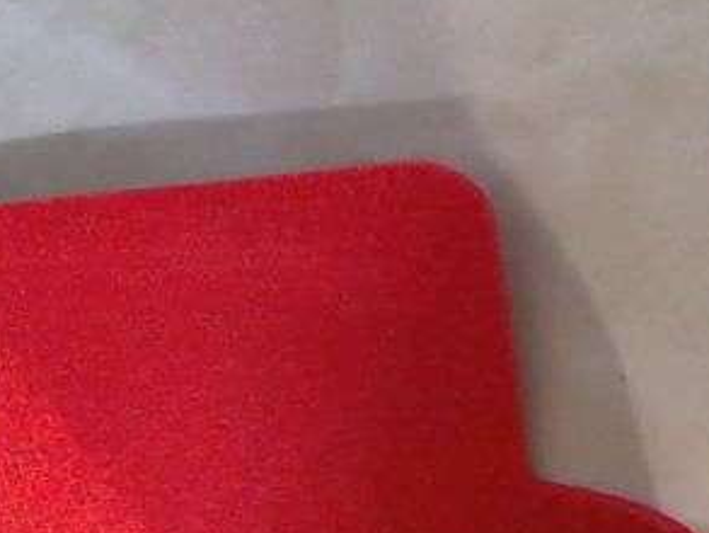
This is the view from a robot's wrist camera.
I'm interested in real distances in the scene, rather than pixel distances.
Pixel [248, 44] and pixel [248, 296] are 2.3 cm apart.
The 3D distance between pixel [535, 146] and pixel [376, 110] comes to 1.5 cm.
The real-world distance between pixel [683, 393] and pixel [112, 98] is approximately 6.1 cm.
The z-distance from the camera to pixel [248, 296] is 8.6 cm.
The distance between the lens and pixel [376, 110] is 8.4 cm.
